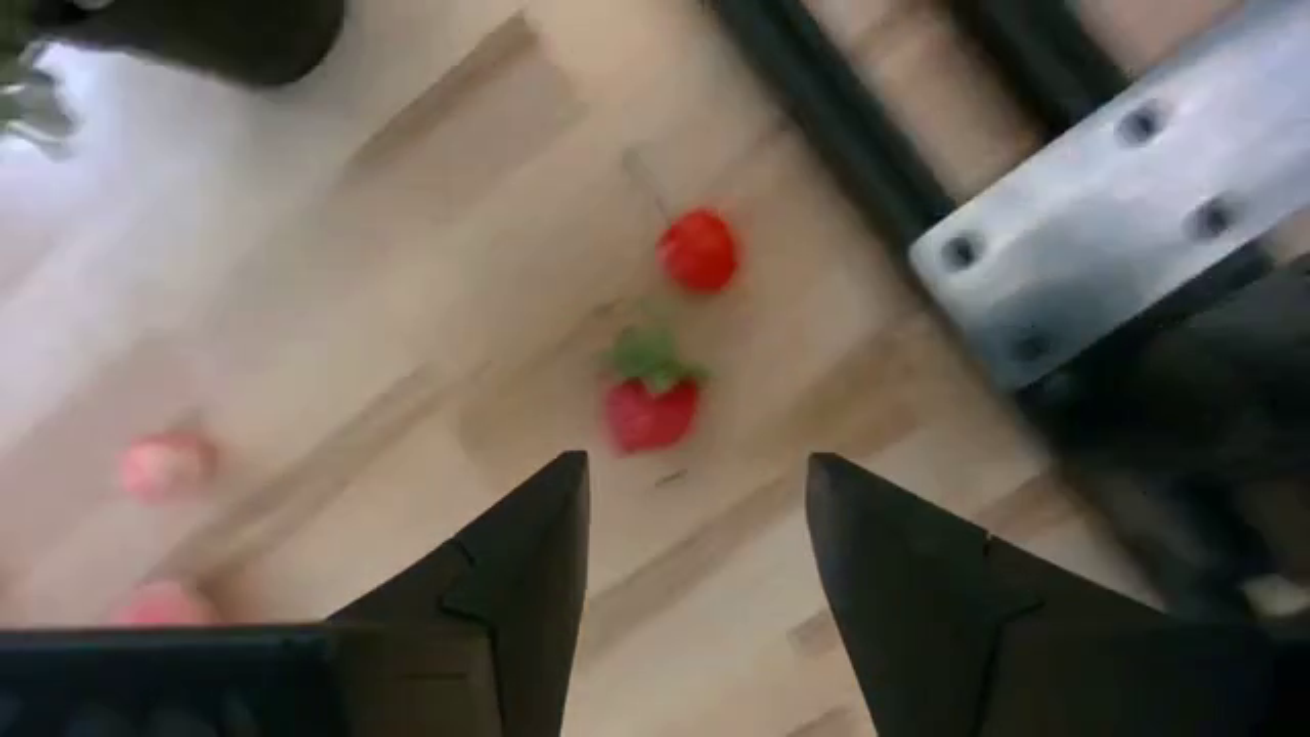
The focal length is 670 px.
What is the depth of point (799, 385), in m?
0.213
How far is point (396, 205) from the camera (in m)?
0.233
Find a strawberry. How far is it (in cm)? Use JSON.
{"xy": [651, 400], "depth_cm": 20.8}
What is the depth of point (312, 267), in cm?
24.0
